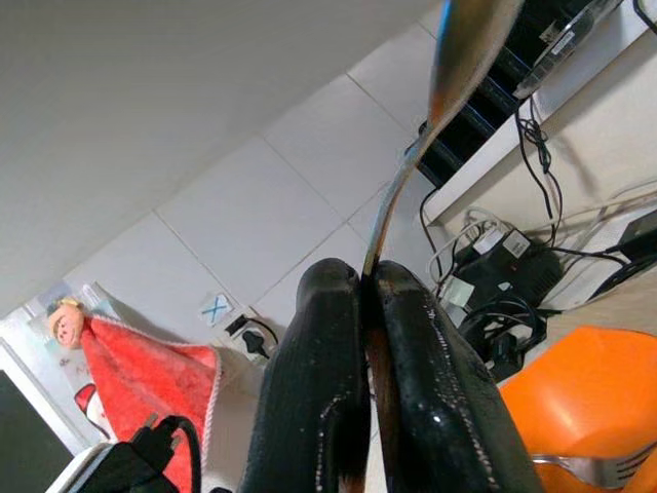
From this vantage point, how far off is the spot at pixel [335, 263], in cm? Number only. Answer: 9.4
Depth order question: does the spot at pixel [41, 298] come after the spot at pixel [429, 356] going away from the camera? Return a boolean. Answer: True
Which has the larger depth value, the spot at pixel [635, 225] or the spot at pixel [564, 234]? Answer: spot at pixel [564, 234]
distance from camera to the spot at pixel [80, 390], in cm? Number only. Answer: 75.4
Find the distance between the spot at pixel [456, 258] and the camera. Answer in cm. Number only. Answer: 80.6
